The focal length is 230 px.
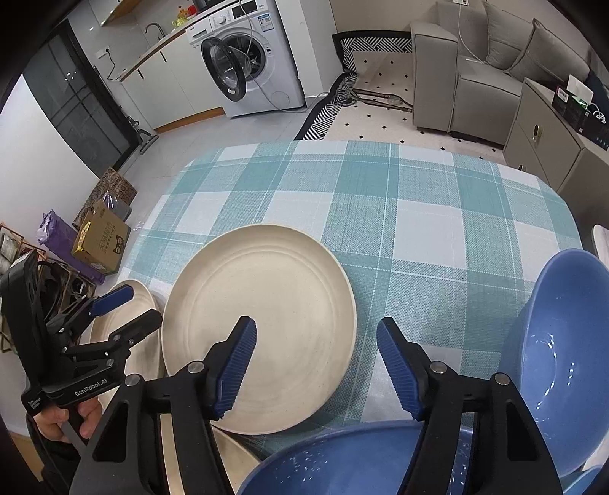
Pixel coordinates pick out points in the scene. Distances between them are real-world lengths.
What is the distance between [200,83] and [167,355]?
191.6cm

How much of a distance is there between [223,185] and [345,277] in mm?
248

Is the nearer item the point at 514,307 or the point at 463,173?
the point at 514,307

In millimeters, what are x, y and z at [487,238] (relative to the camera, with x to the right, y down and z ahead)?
(185, -27, 199)

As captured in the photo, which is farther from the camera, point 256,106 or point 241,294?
point 256,106

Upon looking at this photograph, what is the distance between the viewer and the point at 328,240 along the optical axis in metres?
0.24

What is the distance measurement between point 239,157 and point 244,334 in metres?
0.34

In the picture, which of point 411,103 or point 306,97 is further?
point 306,97

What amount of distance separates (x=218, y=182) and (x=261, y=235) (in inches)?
6.49

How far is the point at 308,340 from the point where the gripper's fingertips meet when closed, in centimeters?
7.3

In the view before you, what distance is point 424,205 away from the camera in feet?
0.76

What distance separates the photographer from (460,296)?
183 mm

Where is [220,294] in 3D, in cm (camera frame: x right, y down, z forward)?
(-10.1, 3.2, 23.4)

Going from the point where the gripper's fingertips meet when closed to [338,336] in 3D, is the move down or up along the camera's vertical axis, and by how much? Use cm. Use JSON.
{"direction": "down", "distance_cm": 2.2}

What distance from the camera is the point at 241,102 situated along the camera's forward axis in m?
1.24

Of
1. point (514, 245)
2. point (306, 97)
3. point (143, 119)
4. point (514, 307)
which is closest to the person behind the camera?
point (514, 307)

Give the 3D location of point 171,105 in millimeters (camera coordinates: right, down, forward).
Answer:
(-1299, -1426, 1440)

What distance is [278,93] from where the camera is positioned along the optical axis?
113.8 centimetres

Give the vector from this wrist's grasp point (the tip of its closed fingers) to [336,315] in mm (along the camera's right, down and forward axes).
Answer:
(17, 7, 62)

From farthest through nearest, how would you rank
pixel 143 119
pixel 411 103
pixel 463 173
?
pixel 143 119, pixel 411 103, pixel 463 173

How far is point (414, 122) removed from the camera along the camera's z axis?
0.90 meters

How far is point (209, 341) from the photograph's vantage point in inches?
8.43

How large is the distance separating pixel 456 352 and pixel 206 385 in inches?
7.43

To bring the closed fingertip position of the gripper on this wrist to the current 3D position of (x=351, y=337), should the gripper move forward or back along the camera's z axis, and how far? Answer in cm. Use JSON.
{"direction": "forward", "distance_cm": 3.6}

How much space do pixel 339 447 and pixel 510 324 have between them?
0.19 meters

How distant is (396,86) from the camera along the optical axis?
1196 mm

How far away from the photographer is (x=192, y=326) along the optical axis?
0.23m
